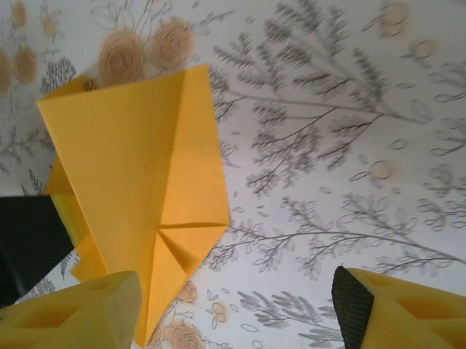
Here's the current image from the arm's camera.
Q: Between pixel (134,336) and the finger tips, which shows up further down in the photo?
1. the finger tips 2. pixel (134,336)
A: 2. pixel (134,336)
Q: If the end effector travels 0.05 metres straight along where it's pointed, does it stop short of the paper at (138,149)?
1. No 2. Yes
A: 2. Yes
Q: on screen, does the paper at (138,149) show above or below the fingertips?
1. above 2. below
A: 1. above
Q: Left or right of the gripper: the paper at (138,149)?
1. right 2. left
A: 2. left
